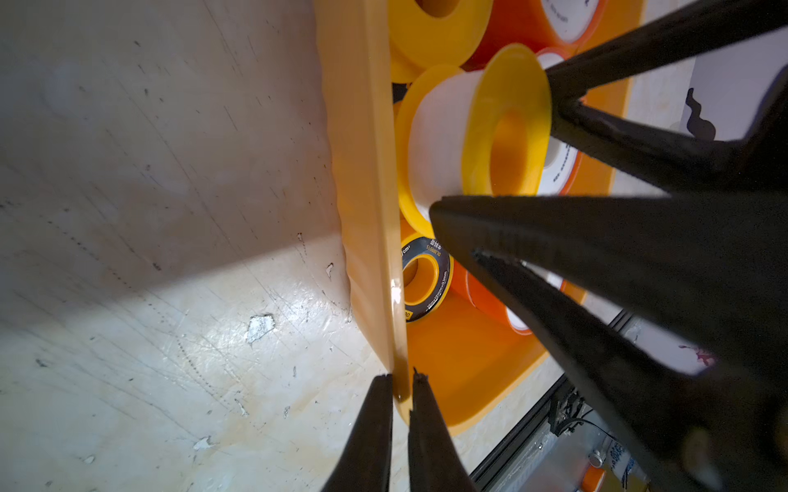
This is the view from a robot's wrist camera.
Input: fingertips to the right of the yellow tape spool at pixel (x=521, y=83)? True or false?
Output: false
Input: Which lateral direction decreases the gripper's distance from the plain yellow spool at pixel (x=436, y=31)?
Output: right
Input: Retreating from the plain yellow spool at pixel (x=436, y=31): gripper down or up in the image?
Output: down
